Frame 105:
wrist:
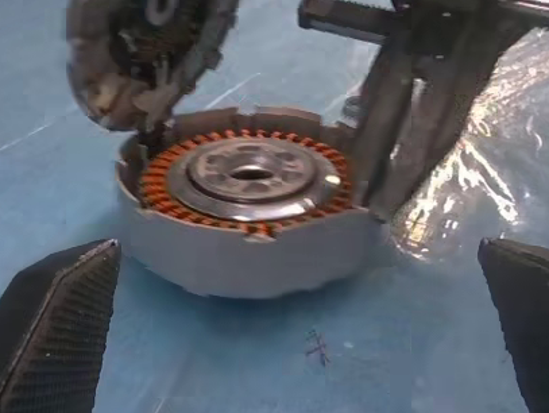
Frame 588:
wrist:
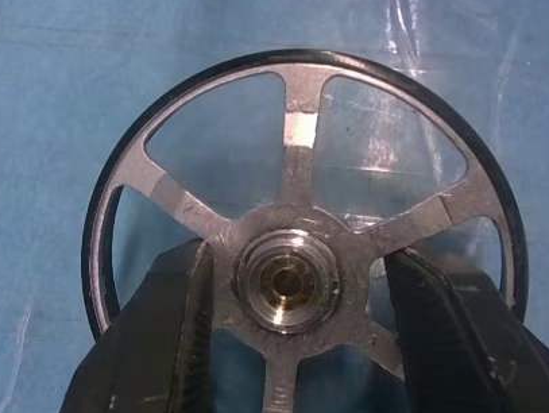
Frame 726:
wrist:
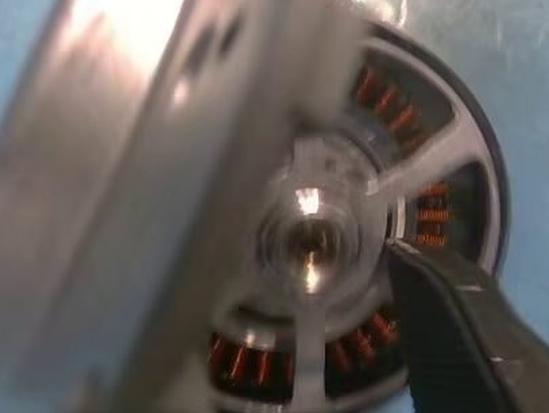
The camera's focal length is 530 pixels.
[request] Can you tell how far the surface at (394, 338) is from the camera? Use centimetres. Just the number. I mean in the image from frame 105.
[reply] 17.6
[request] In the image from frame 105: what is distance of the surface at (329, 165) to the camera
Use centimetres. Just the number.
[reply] 18.7
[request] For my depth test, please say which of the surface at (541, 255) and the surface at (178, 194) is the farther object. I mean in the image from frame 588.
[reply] surface at (541, 255)
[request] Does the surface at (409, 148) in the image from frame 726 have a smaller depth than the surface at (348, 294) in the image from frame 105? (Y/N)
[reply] Y.
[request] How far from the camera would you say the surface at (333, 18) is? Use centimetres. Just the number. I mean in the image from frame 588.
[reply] 15.1
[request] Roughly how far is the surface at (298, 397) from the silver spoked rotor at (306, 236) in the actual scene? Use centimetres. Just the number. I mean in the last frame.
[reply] 4.2
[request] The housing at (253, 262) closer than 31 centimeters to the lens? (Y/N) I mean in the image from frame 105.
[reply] Y.
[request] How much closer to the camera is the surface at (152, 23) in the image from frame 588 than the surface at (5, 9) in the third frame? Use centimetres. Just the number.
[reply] 4.9
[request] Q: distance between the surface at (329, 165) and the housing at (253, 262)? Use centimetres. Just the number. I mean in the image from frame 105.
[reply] 5.1
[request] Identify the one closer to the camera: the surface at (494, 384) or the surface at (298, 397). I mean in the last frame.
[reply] surface at (494, 384)
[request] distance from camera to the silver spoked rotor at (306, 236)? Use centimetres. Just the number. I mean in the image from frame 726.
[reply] 10.7
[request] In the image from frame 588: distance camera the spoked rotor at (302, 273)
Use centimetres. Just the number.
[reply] 9.8
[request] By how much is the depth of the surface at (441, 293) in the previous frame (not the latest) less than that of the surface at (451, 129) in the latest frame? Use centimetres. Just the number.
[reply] 4.2
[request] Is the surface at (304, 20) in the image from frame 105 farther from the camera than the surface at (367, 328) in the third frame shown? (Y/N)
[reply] Y.
